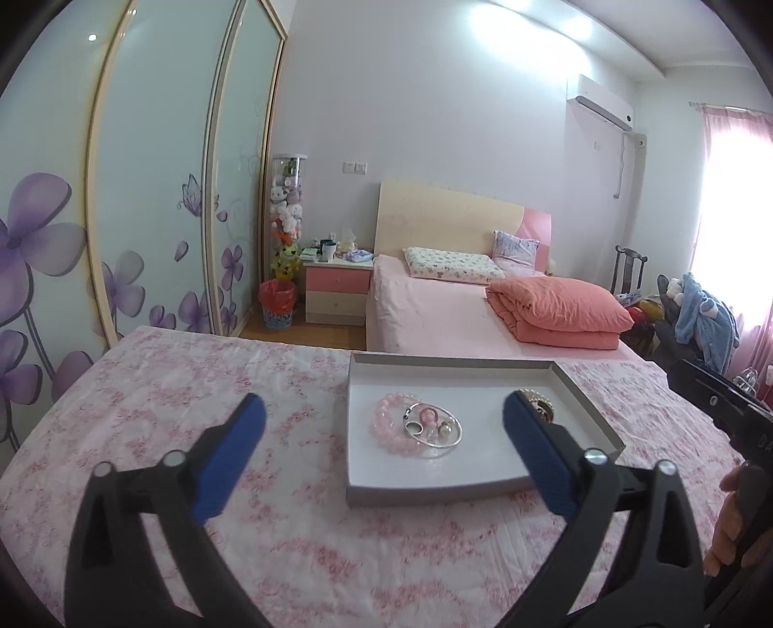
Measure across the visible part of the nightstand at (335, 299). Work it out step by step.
True size: about 47.3 cm
Edges: (334, 324), (338, 258)
Size in pixels = sqrt((338 - 334)^2 + (324 - 258)^2) = 66 px
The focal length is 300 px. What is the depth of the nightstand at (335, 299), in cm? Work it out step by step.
Distance = focal length * true size / size in pixels = 300 * 47.3 / 66 = 215.0 cm
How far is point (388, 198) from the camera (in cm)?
205.8
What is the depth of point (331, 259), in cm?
200.1
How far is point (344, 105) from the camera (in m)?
1.794
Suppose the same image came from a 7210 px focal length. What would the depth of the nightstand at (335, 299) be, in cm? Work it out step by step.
Distance = focal length * true size / size in pixels = 7210 * 47.3 / 66 = 5167.2 cm
